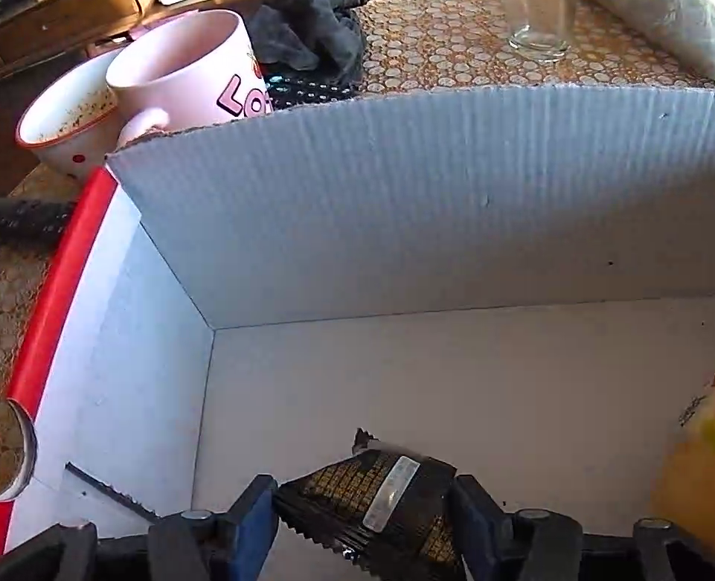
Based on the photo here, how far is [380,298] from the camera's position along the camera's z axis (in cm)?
23.5

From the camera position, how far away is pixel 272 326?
253mm

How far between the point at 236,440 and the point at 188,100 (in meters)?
0.17

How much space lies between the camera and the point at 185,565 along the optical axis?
7.6 cm

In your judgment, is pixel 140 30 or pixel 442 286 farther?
pixel 140 30

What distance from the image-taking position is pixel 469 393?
0.709 ft

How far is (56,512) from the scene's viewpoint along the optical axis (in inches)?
5.17

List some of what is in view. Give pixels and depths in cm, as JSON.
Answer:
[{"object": "black snack packet", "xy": [381, 514], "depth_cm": 12.8}, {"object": "cardboard box", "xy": [481, 194], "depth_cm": 18.8}]

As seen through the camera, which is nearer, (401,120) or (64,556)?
(64,556)

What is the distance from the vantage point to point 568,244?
0.664 ft

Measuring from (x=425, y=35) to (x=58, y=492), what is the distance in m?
0.40

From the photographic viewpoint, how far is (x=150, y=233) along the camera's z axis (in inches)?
8.15

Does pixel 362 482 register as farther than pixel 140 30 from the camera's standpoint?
No

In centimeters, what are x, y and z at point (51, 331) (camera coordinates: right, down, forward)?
(-8.7, 1.0, 14.2)

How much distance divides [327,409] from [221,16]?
0.22 meters

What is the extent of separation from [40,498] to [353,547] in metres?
0.09

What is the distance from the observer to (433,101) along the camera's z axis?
0.16 metres

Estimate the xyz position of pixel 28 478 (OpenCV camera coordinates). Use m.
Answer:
(-0.087, 0.047, 0.123)
